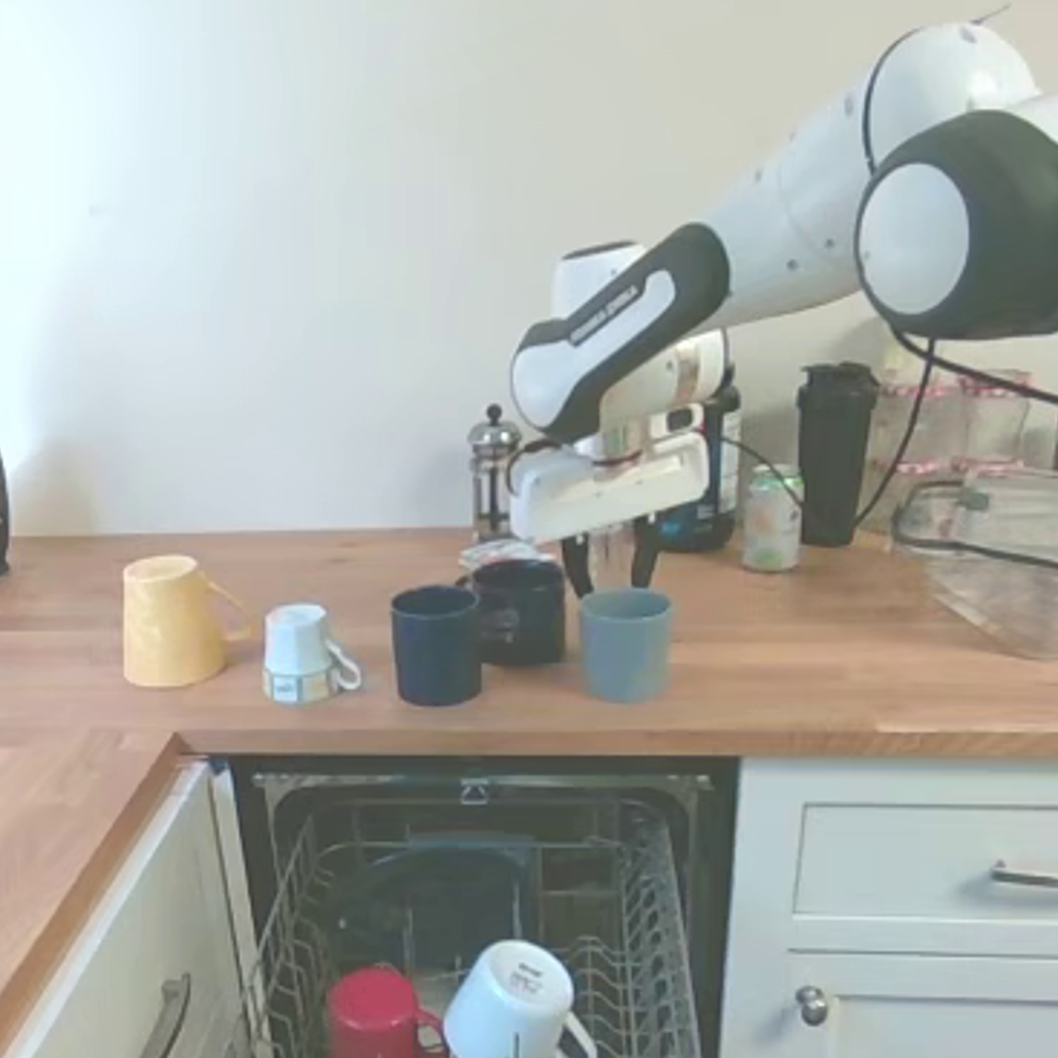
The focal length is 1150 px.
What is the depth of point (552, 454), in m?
1.056
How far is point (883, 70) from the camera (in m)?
0.623
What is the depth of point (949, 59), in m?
0.595
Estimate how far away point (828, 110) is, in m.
0.659
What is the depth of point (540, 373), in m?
0.893
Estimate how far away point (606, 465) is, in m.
1.052
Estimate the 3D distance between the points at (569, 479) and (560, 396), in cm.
17.9
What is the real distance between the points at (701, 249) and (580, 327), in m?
0.125
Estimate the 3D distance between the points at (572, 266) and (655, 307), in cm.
21.6
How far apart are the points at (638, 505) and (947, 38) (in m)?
0.526
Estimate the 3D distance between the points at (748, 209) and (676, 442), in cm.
36.0
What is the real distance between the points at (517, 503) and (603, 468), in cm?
8.4
